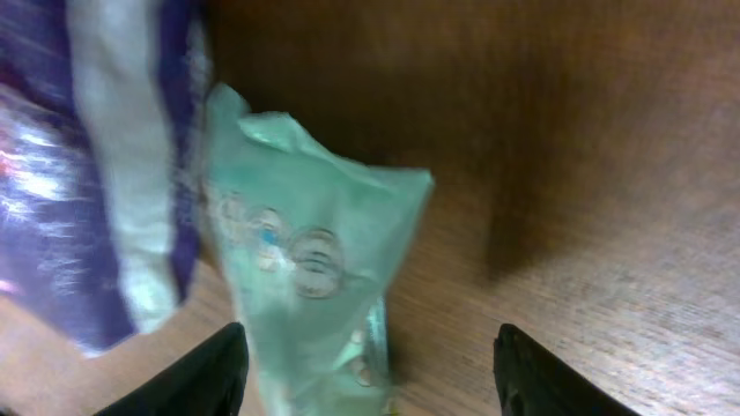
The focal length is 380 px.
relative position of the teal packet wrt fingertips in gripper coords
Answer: 1.3 cm to the left, 2.9 cm up and 1.6 cm forward
